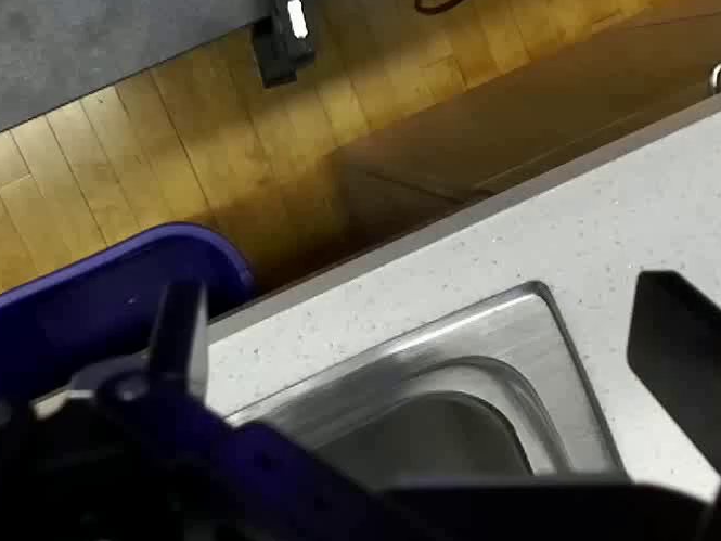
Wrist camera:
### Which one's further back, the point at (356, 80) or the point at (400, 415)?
the point at (356, 80)

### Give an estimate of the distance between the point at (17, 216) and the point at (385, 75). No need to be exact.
63 centimeters

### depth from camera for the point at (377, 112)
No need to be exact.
130 centimeters

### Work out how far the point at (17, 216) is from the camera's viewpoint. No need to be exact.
119 centimeters

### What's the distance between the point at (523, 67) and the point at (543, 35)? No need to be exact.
9 centimeters

